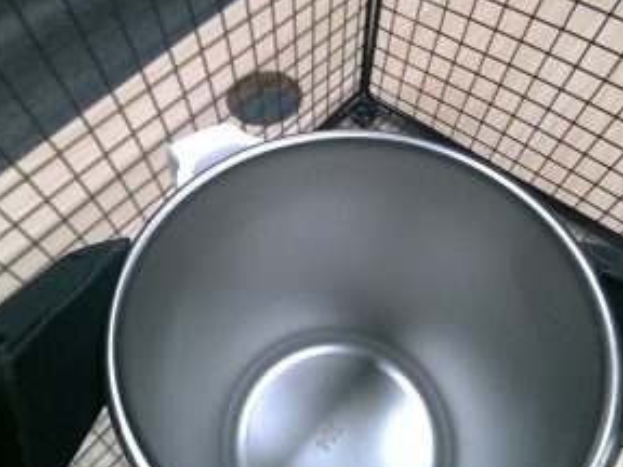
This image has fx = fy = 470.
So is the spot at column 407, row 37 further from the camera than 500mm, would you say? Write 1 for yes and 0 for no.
0
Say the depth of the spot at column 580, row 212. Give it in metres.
Around 0.254m
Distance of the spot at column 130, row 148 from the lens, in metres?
Around 0.288m
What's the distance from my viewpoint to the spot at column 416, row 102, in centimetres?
Around 29.0cm
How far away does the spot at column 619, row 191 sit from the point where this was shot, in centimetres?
Around 26.5cm
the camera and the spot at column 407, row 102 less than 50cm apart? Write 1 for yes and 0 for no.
1
